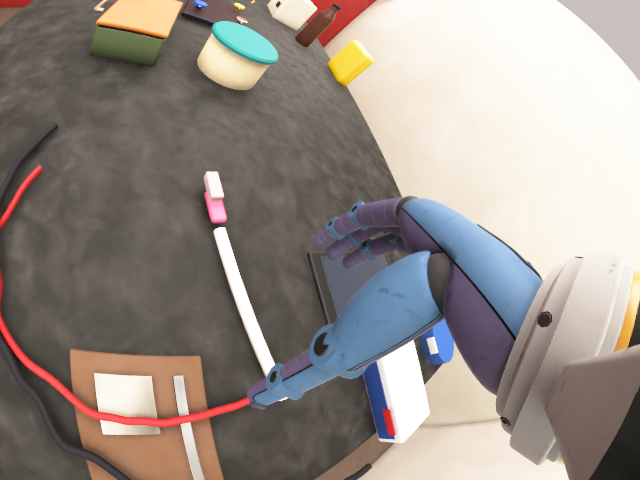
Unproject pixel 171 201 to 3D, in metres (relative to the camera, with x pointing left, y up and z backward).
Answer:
(0.184, 0.048, -0.275)

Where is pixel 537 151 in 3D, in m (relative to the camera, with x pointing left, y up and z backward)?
(-1.152, 0.469, -0.940)

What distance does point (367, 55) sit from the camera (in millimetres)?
782

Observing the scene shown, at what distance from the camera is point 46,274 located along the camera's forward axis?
5.57 inches

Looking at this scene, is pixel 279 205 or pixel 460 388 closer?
pixel 279 205

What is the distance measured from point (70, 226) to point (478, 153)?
1615 millimetres

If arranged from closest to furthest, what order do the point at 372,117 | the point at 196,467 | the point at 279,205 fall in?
the point at 196,467
the point at 279,205
the point at 372,117

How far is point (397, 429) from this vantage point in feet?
1.005

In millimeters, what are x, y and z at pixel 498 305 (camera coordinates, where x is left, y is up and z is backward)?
(-48, -18, -55)

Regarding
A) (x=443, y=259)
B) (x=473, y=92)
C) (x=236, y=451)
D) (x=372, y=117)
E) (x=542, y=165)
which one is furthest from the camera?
(x=372, y=117)

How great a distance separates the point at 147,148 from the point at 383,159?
0.736 m

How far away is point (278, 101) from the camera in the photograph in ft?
1.757

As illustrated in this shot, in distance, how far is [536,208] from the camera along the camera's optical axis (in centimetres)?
96.8

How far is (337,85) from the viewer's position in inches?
34.92

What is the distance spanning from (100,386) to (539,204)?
62.42 inches

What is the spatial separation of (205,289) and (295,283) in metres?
0.134

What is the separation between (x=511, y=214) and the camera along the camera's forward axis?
1071mm

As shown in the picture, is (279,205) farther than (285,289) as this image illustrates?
Yes

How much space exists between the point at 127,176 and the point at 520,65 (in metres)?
1.849

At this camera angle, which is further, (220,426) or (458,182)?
(458,182)

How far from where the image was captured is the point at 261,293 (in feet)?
1.034

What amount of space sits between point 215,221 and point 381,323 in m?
0.260

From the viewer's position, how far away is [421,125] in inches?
56.72
